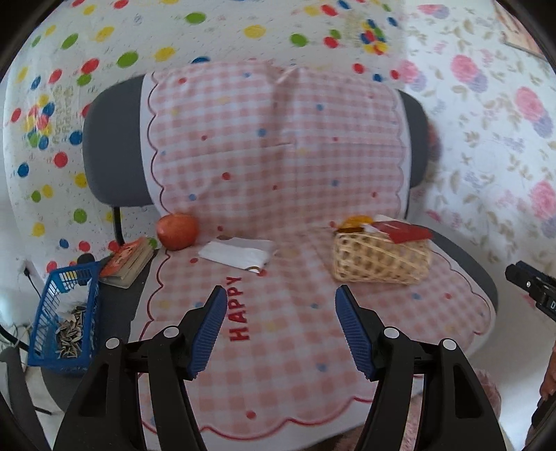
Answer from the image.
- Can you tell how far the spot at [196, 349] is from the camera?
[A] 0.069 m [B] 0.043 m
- A
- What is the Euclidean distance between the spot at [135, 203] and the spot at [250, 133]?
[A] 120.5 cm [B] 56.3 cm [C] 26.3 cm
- C
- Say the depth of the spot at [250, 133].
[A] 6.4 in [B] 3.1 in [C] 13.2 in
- C
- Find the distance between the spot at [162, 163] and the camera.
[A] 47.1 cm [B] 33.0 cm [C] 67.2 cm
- B
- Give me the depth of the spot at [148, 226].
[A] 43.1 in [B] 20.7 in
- B
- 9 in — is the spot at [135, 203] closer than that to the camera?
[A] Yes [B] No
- B
